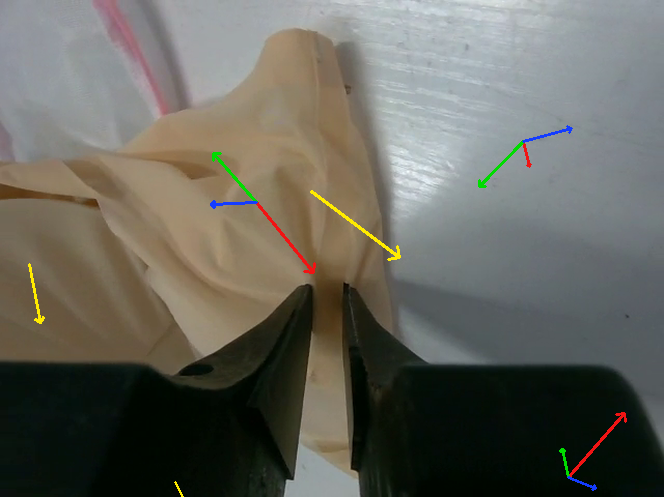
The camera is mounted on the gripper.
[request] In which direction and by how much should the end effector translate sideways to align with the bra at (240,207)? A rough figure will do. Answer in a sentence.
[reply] I need to move sideways to line up with the bra at (240,207), and the move is 0.03 m to the left.
